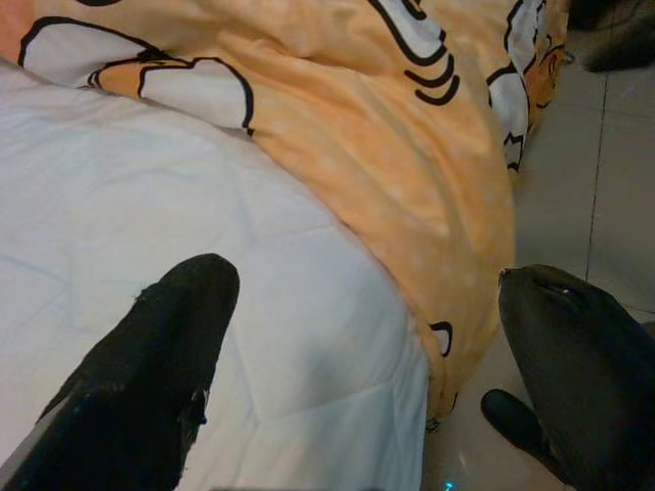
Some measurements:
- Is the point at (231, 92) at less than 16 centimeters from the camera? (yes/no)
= No.
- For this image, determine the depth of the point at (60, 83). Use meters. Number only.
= 0.375
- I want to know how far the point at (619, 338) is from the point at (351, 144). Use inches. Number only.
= 9.3
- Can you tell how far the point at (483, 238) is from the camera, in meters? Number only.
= 0.326
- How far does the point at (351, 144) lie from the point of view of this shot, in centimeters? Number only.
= 28.8
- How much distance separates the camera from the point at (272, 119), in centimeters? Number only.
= 29.2
